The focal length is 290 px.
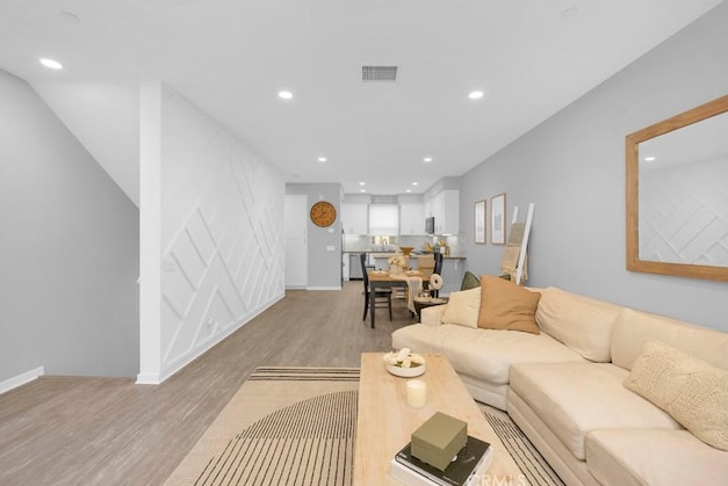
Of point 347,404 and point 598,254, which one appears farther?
point 598,254

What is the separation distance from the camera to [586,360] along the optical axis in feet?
6.83

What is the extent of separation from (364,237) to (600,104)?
23.7 ft

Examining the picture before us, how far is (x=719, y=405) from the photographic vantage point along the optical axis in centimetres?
122

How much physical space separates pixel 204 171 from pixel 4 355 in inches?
91.2

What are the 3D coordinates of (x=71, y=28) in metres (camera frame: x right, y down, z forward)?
(-1.97, -1.45, 1.98)

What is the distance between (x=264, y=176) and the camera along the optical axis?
17.0 ft

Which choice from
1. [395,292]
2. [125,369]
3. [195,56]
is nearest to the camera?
[195,56]

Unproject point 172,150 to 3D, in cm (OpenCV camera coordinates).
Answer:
(-186, -90, 284)

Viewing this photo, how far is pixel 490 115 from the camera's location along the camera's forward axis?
328 cm

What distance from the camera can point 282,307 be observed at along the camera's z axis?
538cm

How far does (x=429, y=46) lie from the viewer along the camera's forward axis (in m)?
2.10

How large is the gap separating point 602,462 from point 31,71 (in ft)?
15.4

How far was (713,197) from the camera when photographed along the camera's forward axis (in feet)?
5.59

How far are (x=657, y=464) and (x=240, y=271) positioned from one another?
14.3 ft

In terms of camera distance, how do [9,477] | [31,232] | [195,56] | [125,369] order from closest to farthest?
[9,477] → [195,56] → [31,232] → [125,369]

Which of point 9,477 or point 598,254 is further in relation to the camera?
point 598,254

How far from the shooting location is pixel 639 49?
82.5 inches

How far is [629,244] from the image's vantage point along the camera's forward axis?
2.26 meters

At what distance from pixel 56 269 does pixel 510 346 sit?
13.9 feet

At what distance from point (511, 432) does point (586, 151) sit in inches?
100

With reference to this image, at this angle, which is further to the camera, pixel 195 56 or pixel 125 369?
pixel 125 369

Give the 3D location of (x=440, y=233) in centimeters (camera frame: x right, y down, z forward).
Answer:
(181, -22, 681)
